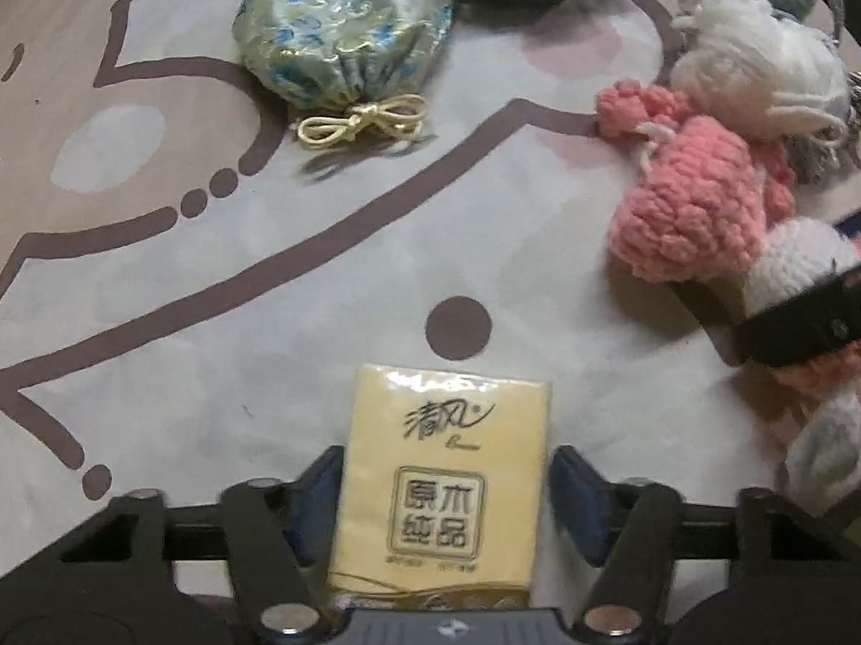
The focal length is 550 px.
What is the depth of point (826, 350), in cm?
12.1
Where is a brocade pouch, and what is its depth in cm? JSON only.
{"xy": [343, 16], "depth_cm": 17.3}
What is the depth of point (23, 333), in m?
0.178
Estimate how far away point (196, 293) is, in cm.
17.9
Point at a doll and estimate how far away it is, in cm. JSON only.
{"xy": [798, 258], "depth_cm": 13.5}
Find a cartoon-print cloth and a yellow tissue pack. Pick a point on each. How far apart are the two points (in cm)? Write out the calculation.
Cartoon-print cloth: at (232, 252), depth: about 18.2 cm
Yellow tissue pack: at (444, 456), depth: about 13.3 cm
Offset across the image: about 9.6 cm
Depth offset = 18.2 - 13.3 = 4.9 cm
Total distance = sqrt(offset across the image^2 + depth offset^2) = sqrt(9.6^2 + 4.9^2) = 10.8 cm
